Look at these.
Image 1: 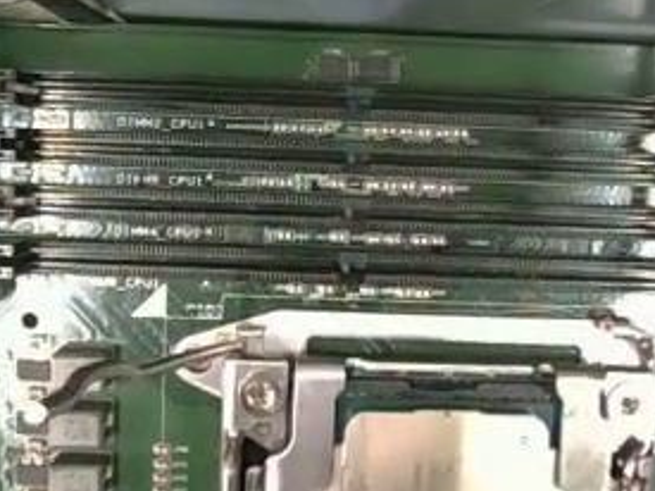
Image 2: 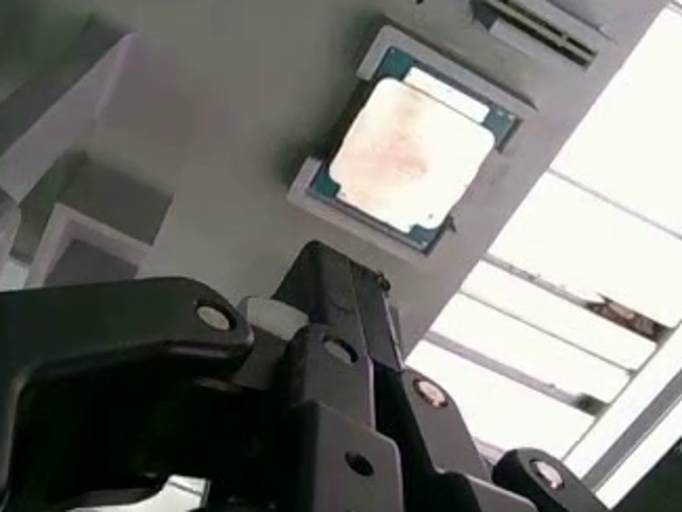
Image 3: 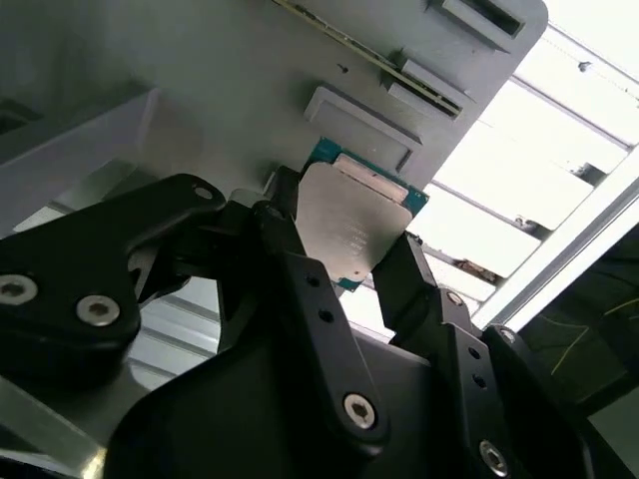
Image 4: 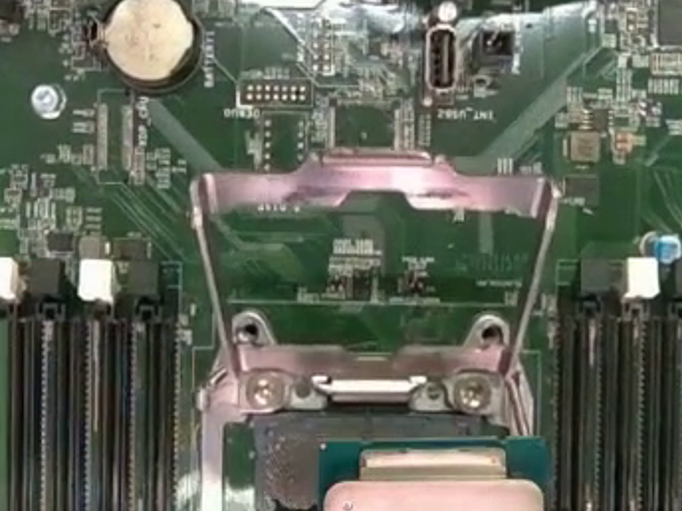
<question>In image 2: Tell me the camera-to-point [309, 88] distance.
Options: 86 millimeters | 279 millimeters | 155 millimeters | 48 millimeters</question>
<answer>279 millimeters</answer>
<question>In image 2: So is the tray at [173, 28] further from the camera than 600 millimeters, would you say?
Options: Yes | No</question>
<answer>No</answer>
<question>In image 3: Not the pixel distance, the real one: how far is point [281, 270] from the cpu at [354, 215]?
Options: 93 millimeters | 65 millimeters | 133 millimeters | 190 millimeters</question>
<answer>65 millimeters</answer>
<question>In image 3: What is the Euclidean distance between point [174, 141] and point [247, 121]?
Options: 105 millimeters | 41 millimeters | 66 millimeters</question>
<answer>41 millimeters</answer>
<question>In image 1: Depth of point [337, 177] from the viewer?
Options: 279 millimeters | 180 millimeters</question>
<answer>180 millimeters</answer>
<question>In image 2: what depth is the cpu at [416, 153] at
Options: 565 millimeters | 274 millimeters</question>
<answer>274 millimeters</answer>
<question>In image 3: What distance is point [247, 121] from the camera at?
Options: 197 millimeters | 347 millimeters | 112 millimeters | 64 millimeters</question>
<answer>197 millimeters</answer>
